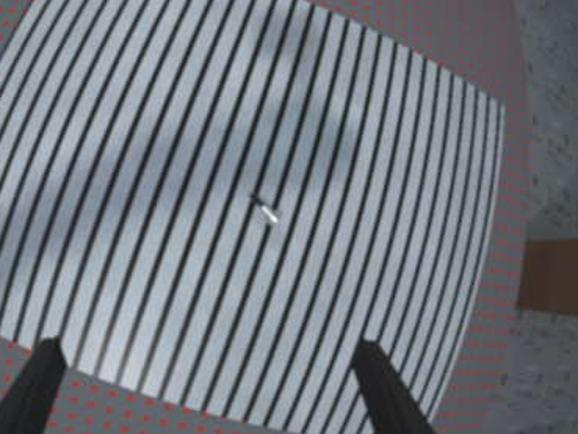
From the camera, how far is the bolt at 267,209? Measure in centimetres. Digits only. 35.1
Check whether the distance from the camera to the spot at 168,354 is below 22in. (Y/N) Y
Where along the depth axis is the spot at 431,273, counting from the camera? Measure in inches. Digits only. 16.2
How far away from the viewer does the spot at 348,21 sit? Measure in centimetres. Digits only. 40.6
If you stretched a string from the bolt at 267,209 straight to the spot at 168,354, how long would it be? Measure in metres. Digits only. 0.163
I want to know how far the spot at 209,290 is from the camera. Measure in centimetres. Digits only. 34.3
